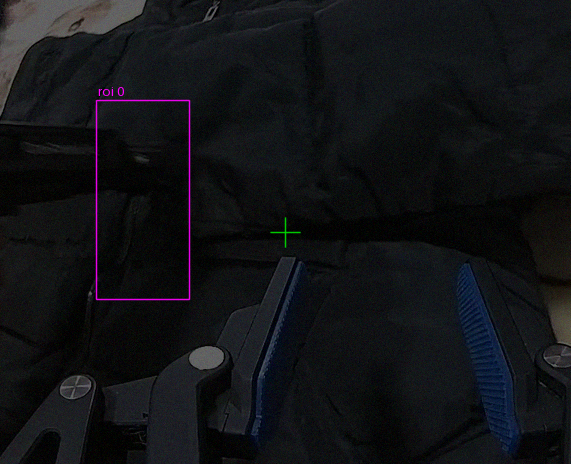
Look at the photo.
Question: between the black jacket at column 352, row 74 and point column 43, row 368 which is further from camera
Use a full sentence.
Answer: Depth comparison of the black jacket at column 352, row 74 and point column 43, row 368: the farther is point column 43, row 368.

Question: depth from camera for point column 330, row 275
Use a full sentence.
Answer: From where the picture was taken, point column 330, row 275 is about 0.21 m away.

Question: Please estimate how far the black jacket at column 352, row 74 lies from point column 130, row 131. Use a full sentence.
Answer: Point column 130, row 131 lies at a distance from the black jacket at column 352, row 74 of about 0.16 m.

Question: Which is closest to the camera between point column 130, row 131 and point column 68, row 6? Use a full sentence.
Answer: Between point column 68, row 6 and point column 130, row 131, the nearer to the camera turns out to be point column 130, row 131.

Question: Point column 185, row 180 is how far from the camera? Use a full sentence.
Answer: Seen from the camera, point column 185, row 180 lies at a depth of 0.25 m.

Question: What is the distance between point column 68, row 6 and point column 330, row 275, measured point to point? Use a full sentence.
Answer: The real-world distance between point column 68, row 6 and point column 330, row 275 is approximately 0.81 m.

